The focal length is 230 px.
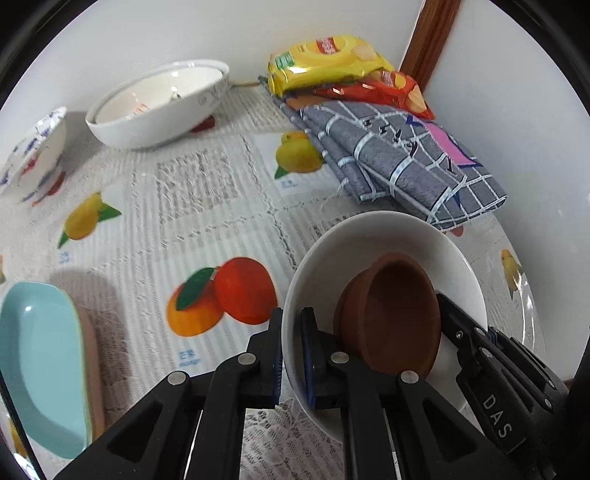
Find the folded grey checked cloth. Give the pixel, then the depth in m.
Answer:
[402, 162], 0.159 m

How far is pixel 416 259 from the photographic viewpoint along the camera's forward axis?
0.127m

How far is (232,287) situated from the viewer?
0.529ft

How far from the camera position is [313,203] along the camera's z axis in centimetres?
20.4

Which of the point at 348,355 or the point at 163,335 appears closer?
the point at 348,355

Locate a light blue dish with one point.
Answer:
(41, 361)

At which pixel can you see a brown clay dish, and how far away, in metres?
(398, 318), 0.115 metres

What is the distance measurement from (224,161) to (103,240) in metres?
0.145

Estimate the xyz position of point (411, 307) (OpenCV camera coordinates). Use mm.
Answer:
(69, 29, 115)

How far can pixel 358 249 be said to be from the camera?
0.121 metres

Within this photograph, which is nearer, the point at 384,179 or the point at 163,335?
the point at 163,335

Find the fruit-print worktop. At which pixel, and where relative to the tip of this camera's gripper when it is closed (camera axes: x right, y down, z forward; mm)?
(206,192), offset (-79, -95, 65)

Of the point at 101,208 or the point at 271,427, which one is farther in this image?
the point at 101,208

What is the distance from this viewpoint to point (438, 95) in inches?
13.66

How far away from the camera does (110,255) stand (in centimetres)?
15.5

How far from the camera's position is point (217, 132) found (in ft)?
0.780

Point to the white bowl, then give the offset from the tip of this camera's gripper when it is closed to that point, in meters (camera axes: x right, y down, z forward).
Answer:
[387, 243], offset (0.056, -0.043, -0.006)

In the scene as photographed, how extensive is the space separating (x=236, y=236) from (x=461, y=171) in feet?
0.985

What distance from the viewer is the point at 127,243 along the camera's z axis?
6.39 inches

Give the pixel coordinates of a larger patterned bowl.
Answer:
[162, 103]

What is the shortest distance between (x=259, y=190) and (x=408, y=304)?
157mm

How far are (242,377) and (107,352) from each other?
142mm

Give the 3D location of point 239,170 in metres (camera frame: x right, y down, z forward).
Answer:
(-0.051, -0.086, 0.211)
